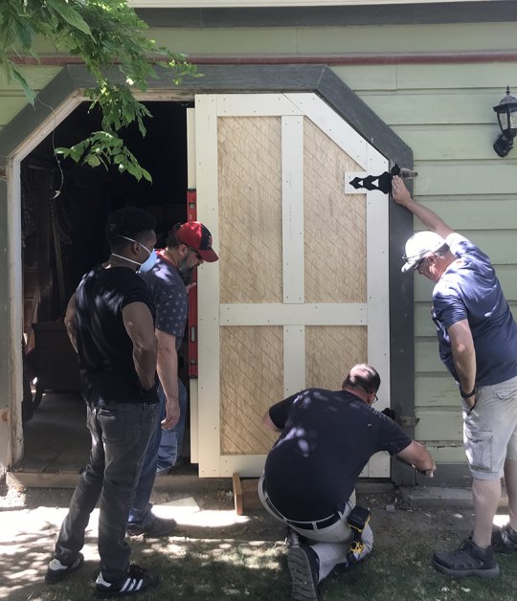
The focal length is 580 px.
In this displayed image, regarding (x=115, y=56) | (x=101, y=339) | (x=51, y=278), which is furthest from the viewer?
(x=51, y=278)

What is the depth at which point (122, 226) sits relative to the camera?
108 inches

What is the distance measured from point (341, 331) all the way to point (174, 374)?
1.18 m

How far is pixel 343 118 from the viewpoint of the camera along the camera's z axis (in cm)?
372

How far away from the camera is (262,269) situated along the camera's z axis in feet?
12.5

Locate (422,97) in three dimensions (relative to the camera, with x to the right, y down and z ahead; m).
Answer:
(1.06, -1.31, 3.74)

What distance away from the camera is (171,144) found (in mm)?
7934

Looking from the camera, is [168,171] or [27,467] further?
[168,171]

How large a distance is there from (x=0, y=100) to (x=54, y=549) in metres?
2.81

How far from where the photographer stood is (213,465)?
3850mm

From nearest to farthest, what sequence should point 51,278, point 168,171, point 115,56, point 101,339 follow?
1. point 101,339
2. point 115,56
3. point 51,278
4. point 168,171

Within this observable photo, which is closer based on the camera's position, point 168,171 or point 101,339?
point 101,339

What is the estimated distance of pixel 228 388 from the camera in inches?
151

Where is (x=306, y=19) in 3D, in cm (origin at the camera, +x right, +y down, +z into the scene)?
(31, -179, 371)

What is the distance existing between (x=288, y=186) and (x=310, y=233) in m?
0.33

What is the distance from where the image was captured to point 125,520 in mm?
2723

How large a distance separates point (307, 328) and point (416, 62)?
184 cm

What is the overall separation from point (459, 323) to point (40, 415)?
160 inches

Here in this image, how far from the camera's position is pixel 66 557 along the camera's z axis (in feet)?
9.45

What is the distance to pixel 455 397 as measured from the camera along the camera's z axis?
12.5 feet

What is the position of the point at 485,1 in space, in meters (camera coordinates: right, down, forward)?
(1.42, -1.86, 3.63)

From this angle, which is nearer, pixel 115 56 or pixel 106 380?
pixel 106 380

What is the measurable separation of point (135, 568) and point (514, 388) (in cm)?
211
